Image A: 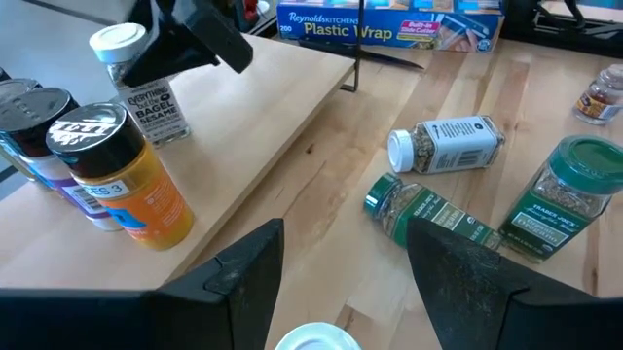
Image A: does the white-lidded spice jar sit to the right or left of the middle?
Right
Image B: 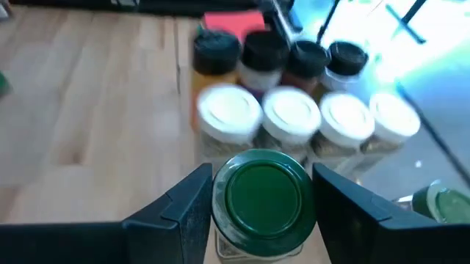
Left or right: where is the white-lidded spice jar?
Right
